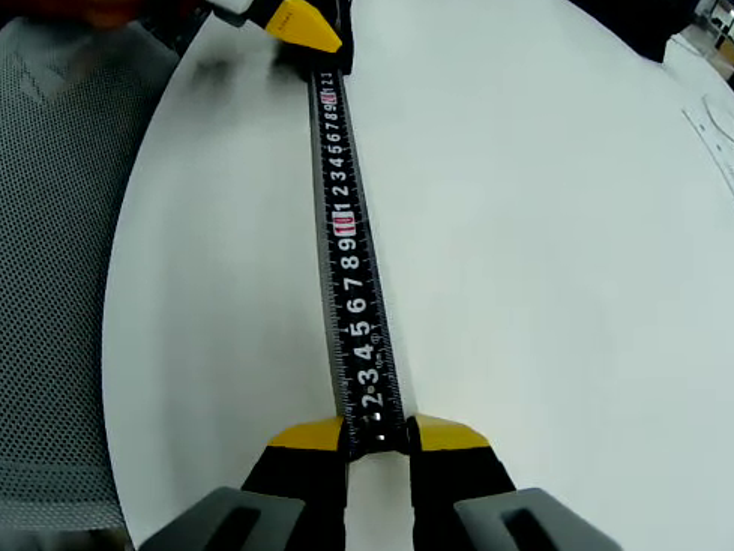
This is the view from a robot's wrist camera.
Determine whether the point at <129, 116> is located at a distance greater than 9.6 cm from the camera.
Answer: yes
So is the point at <422, 90> further from the camera than 47 cm, would you say?
Answer: no
How far does the point at <195, 461> lie from the point of view of this shot (centimetres)?
Answer: 12.1
Can you tell how far the point at <404, 331> is from the camera (centimetres)?
Answer: 14.0
Camera distance of the point at <158, 147> (centimetres)?
Answer: 19.5
please estimate depth for the point at <482, 233>
Measure in centimetres.
Answer: 15.4
Please tell me the depth of the point at <374, 197> as seen from the camera. Measure in centimetres.
Answer: 16.5
